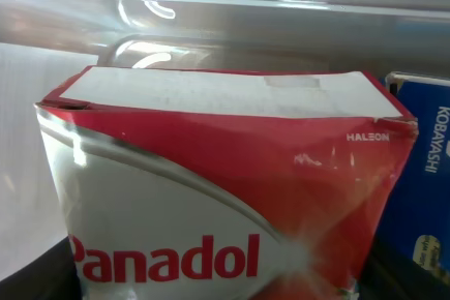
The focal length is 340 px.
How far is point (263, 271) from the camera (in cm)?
6.4
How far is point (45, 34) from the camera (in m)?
0.16
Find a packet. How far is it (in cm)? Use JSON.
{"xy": [227, 171], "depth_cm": 5.9}
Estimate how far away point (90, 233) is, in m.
0.06
